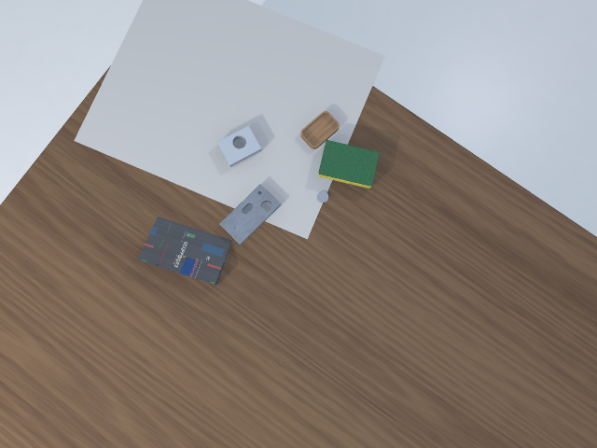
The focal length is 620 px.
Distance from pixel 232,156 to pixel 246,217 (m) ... 0.116
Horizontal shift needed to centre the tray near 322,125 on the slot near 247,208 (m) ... 0.202
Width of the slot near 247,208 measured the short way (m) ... 0.012
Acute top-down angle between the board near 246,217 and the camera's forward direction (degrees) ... 41
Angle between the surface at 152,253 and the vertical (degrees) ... 71
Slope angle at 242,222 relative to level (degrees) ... 0
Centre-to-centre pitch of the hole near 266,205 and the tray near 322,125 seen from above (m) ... 0.176
